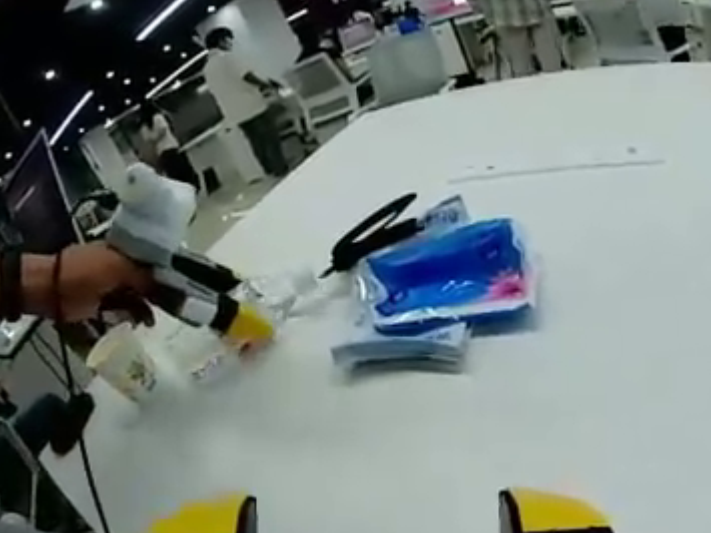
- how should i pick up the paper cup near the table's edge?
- grip it gently around the sides so it doesn't get crushed or knocked off the edge.
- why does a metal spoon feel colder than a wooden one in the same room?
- metal conducts heat away from your hand faster than wood does, so it feels colder.
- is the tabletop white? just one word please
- yes
- Which object has the greater depth, the spot at pixel [281, 293] or pixel [617, 261]?
- The spot at pixel [281, 293]
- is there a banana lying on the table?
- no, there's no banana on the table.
